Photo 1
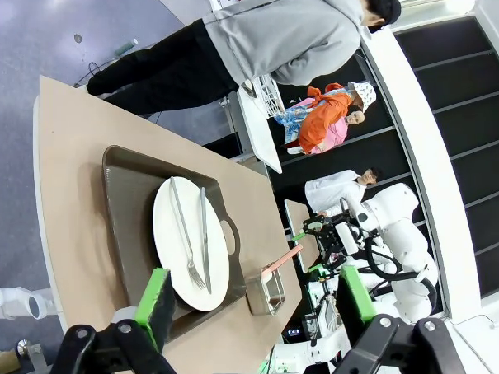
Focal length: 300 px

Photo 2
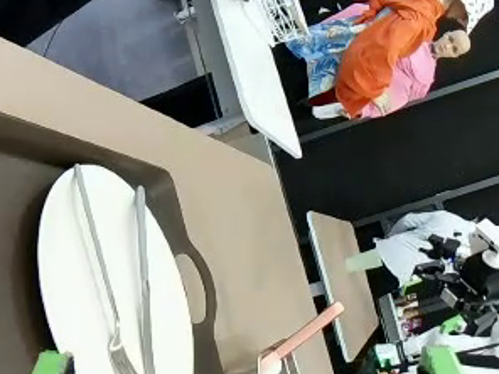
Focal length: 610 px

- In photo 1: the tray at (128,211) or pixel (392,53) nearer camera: tray at (128,211)
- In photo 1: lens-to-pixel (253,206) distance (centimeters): 103.5
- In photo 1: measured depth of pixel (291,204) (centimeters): 236.5
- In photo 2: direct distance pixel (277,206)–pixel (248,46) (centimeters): 53.8
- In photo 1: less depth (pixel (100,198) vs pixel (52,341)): pixel (100,198)
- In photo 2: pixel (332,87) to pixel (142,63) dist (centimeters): 105.7
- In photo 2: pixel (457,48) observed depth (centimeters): 289.6
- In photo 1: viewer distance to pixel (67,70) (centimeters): 137.8
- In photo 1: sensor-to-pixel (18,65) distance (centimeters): 104.7
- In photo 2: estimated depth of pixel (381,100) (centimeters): 230.3
